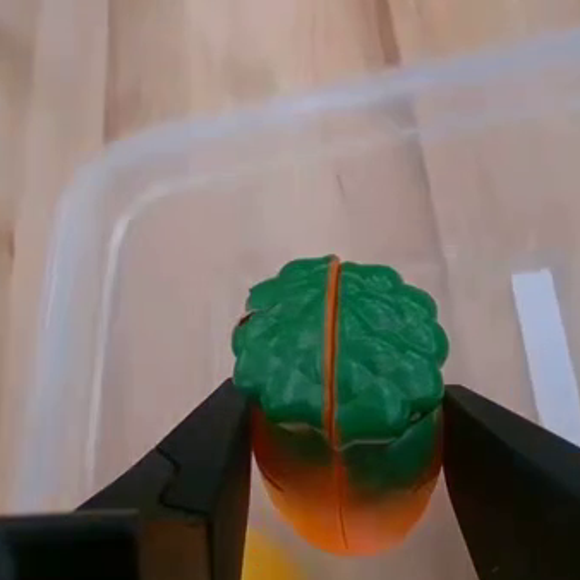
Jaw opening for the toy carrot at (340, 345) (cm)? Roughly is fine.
approx. 3 centimetres
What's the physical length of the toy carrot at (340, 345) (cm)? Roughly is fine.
approx. 5 centimetres
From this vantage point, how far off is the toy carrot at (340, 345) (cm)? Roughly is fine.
approx. 9 centimetres
